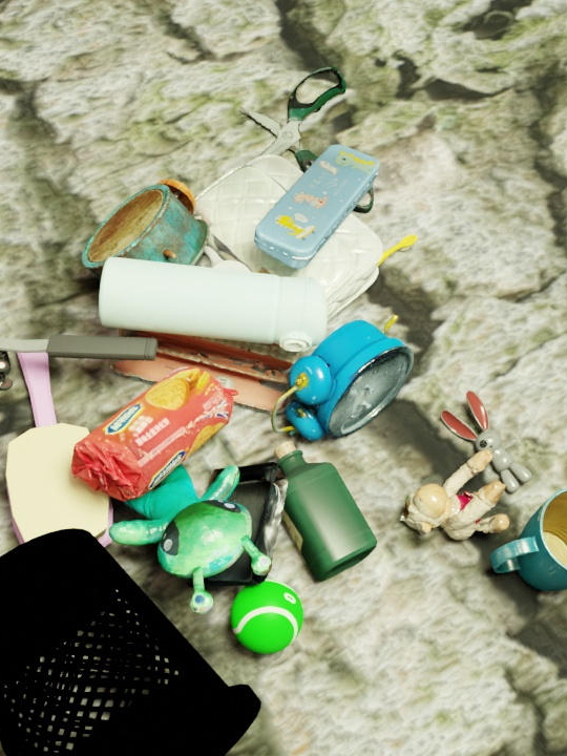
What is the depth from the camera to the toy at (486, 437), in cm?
100.2
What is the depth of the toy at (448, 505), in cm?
95.1
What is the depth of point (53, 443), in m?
0.883
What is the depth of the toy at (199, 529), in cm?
85.7
